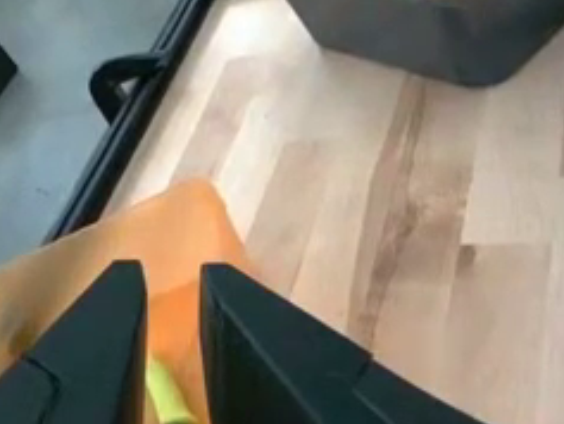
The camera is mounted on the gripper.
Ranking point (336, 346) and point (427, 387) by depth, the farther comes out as point (427, 387).
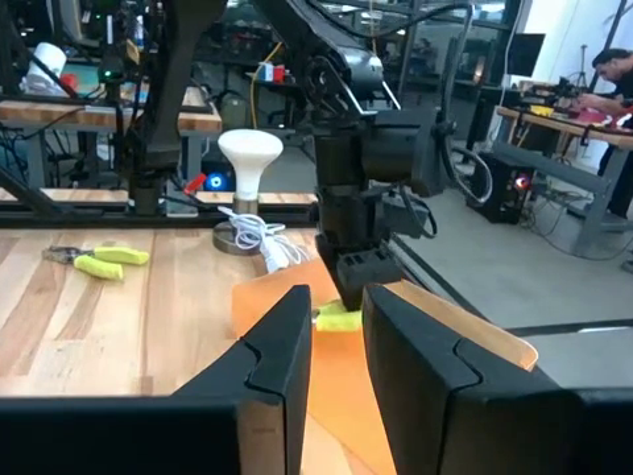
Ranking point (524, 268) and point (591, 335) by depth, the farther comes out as point (524, 268).
